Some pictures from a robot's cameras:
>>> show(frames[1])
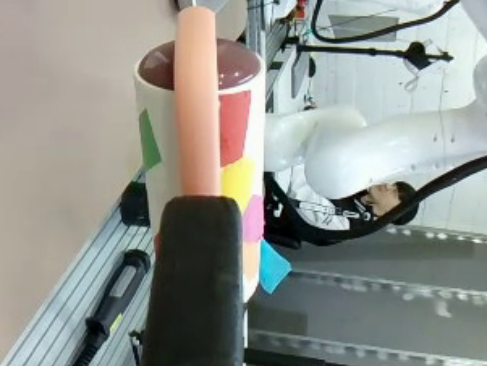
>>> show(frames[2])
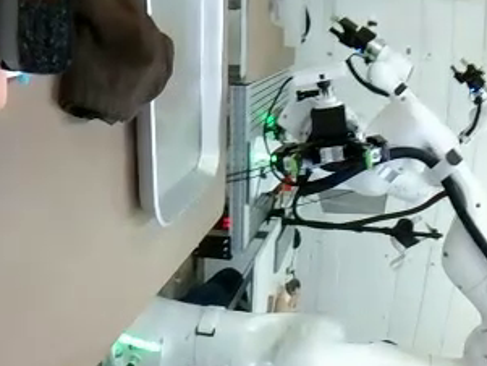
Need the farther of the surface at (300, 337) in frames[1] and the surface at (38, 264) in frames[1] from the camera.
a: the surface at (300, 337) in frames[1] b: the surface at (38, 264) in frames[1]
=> a
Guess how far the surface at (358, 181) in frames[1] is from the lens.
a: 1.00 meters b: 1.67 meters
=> a
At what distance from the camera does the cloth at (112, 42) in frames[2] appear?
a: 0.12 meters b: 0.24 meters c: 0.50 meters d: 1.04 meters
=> c
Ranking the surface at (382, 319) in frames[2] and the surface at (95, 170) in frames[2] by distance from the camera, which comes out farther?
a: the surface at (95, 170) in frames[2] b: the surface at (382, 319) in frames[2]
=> b
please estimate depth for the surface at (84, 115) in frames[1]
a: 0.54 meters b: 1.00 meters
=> a
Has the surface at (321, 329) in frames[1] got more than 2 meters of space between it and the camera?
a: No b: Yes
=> b
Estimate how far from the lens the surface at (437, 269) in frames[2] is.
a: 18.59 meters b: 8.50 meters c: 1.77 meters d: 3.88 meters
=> d
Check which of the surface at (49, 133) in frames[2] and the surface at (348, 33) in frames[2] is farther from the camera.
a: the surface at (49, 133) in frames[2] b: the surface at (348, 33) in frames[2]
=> b
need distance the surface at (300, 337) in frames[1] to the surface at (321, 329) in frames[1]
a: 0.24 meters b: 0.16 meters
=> b
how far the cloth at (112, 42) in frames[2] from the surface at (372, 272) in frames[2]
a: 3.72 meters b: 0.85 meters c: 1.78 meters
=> a
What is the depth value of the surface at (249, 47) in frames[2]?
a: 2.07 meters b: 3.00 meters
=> a
